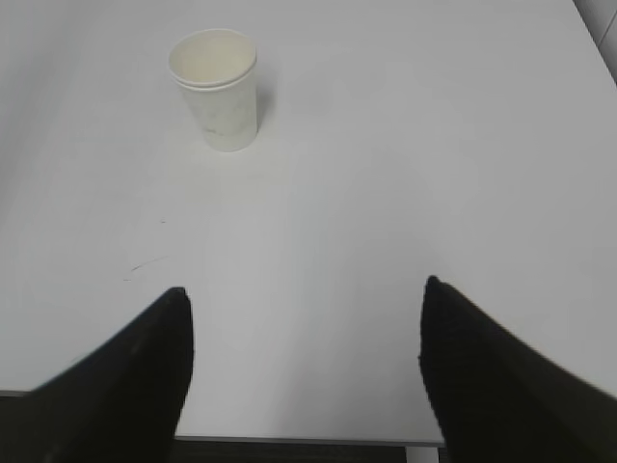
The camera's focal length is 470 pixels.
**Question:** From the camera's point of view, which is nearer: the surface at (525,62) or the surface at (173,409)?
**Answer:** the surface at (173,409)

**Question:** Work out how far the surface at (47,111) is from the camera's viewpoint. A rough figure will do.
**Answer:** 46 centimetres

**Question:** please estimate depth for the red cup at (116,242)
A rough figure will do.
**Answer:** not found

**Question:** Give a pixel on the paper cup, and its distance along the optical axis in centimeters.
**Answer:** (216,88), 37 centimetres

